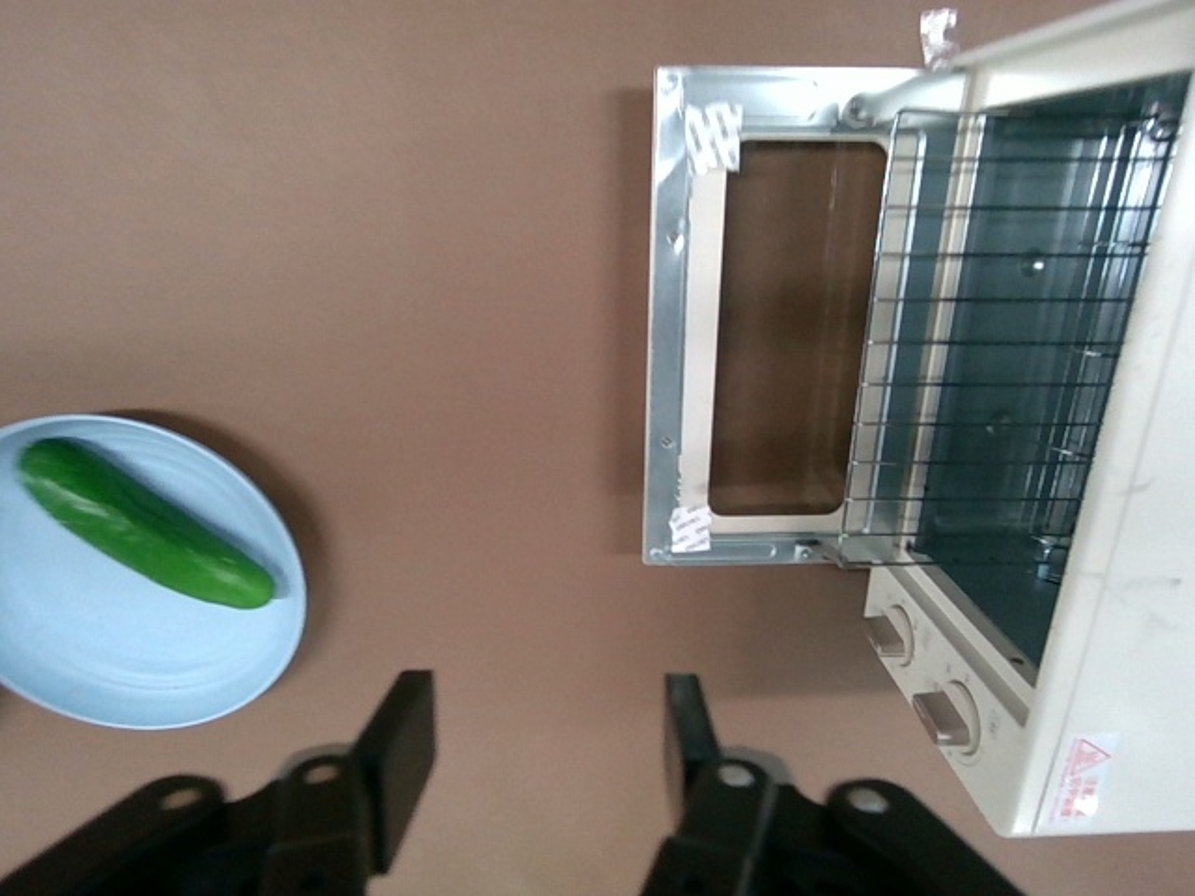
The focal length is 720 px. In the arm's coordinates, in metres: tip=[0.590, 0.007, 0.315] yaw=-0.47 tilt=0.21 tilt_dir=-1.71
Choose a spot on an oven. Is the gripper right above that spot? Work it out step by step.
Oven: pixel (923, 355)
Where the gripper would land: (556, 372)
Error right in the image ≈ 0.217 m
Error up in the image ≈ 0.013 m
Image right, in the arm's axes = (cos(yaw), sin(yaw)) = (cos(-0.47), sin(-0.47)) = (0.892, -0.453)
Image up, in the arm's axes = (-sin(yaw), cos(yaw)) = (0.453, 0.892)
Move = error right * image right + error up * image up = 0.217 * (0.892, -0.453) + 0.013 * (0.453, 0.892) = (0.199, -0.087) m
Target = tip + move = (0.590, 0.007) + (0.199, -0.087) = (0.789, -0.080) m
Length of the move = sqrt(0.199^2 + (-0.087)^2) = 0.217 m
Lined up (within 0.02 m)? 0.217 >= 0.02, so no
